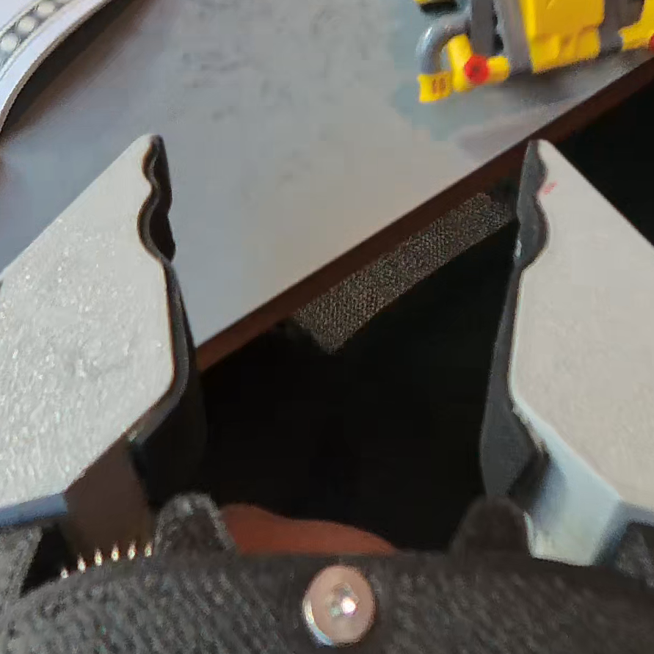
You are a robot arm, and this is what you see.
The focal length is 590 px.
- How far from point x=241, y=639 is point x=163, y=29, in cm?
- 19.2 cm.
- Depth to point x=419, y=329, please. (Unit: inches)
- 13.2 in.
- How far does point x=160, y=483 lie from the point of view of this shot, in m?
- 0.078 m.
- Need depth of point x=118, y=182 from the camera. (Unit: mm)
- 108 mm.
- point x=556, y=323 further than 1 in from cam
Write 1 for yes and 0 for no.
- 1
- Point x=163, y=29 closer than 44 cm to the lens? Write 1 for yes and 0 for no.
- 1
